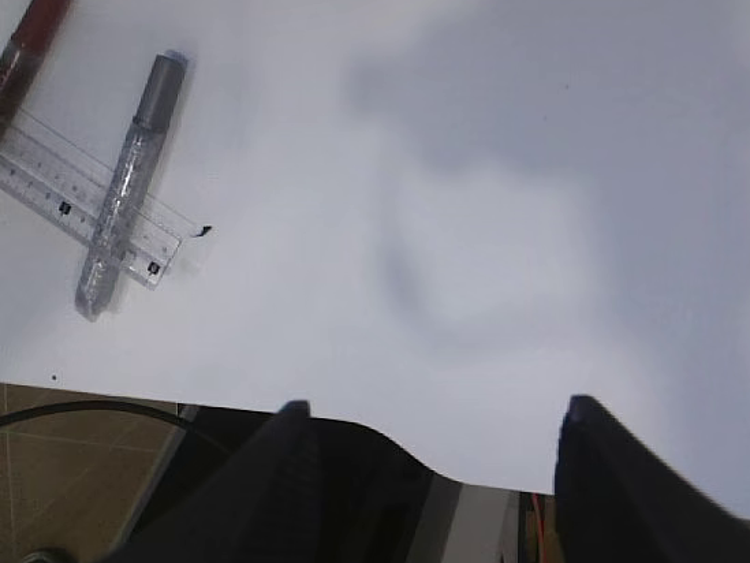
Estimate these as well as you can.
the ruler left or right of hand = left
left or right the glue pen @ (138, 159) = left
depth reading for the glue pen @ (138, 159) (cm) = 30.6
